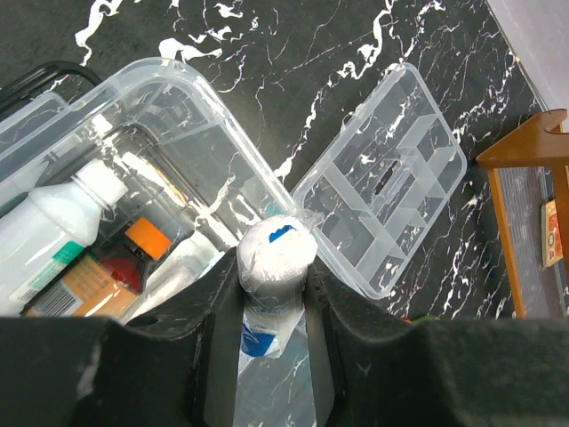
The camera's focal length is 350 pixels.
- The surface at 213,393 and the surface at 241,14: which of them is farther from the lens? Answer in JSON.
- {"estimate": "surface at 241,14"}
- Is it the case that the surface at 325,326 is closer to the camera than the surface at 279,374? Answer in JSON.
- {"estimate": true}
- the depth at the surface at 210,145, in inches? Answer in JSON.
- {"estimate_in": 7.7}
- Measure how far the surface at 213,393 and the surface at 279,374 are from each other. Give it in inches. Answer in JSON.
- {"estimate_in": 11.3}
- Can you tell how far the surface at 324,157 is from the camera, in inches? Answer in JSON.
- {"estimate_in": 13.0}
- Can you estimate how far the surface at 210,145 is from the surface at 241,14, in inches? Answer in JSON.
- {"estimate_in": 6.1}
